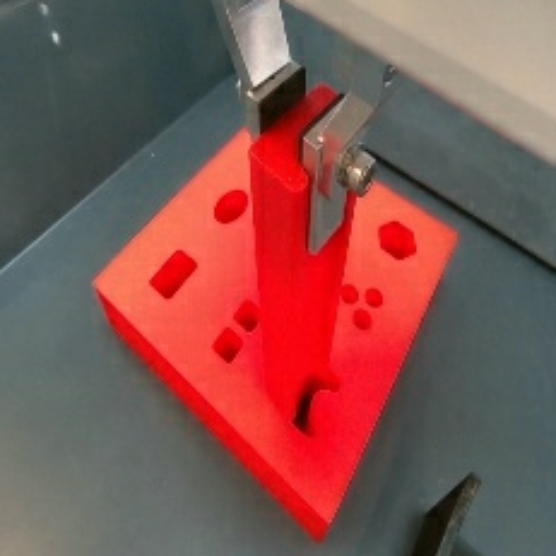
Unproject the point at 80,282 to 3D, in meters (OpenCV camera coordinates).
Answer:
(-0.191, 0.003, 0.362)

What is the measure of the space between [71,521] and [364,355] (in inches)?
9.05

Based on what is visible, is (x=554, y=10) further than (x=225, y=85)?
No

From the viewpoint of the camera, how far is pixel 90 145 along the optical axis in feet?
1.329

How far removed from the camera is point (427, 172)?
43.0 centimetres

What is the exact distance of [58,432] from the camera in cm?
29.3

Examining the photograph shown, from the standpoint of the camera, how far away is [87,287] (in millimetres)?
359

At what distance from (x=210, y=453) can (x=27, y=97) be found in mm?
298

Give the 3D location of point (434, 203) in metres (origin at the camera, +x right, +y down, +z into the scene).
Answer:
(0.179, -0.064, 0.429)

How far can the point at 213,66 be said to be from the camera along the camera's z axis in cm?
50.9

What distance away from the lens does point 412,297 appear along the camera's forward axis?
0.305m

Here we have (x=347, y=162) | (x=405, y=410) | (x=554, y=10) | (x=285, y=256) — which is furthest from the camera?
(x=405, y=410)

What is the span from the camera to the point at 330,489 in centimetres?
23.3

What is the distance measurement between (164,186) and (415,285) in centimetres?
28.2

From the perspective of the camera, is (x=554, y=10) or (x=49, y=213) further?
(x=49, y=213)

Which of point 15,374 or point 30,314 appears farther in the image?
point 30,314

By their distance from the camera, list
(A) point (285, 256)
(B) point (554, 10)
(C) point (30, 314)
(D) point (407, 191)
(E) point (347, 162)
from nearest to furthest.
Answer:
1. (B) point (554, 10)
2. (E) point (347, 162)
3. (A) point (285, 256)
4. (C) point (30, 314)
5. (D) point (407, 191)

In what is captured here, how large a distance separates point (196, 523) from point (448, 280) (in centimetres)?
28.8

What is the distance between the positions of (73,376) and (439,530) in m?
0.291

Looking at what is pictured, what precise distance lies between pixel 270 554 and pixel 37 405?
0.208m

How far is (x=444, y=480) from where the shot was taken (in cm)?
28.6

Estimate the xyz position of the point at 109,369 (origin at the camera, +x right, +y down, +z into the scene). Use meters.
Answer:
(-0.145, 0.059, 0.320)

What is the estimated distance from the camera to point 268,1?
116 mm
